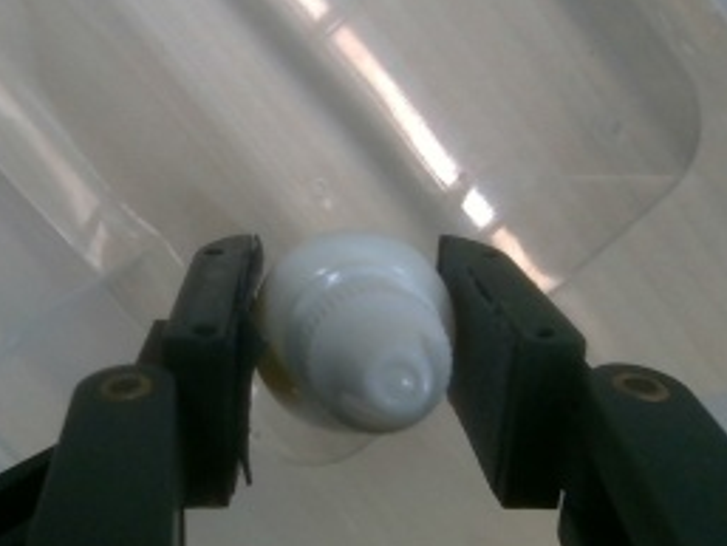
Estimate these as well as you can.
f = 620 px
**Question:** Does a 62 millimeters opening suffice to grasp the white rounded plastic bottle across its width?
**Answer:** Yes

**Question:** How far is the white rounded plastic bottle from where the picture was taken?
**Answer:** 79 millimeters

